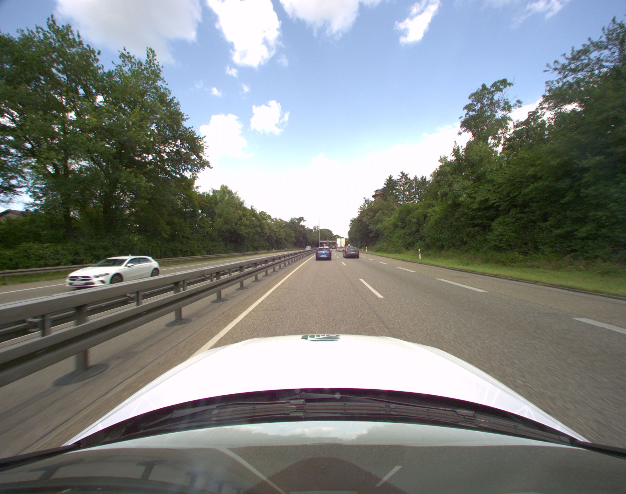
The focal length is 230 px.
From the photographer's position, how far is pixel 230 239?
47.4 meters

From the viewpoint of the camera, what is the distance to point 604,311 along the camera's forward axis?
5.30 meters

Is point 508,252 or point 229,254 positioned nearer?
point 508,252

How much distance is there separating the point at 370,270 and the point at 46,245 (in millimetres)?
23324

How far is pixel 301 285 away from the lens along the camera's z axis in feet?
30.0

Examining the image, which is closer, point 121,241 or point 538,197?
point 538,197

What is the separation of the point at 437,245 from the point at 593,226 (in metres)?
14.6

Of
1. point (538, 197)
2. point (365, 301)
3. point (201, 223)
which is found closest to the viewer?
point (365, 301)

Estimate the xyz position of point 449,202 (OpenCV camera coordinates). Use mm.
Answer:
(9841, -3188, 17466)

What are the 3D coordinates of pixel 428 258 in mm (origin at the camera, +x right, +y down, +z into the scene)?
(10498, 1216, 22194)

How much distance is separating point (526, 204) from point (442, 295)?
37.0 feet

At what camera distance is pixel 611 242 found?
9.67 m

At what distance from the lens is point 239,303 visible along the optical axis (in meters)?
6.45

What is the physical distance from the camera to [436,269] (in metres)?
14.8

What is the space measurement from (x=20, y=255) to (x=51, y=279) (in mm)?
3634

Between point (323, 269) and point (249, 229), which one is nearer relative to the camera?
point (323, 269)

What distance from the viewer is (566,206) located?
11.1m

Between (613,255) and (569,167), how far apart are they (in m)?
4.14

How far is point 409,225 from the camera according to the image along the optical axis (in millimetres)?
34048

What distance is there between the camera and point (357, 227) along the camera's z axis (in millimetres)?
62840

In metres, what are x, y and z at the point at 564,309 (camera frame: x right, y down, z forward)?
(5.85, 1.49, 5.56)

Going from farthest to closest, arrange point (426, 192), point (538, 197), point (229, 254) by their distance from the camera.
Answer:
point (229, 254)
point (426, 192)
point (538, 197)

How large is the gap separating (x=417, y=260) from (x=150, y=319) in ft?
70.2
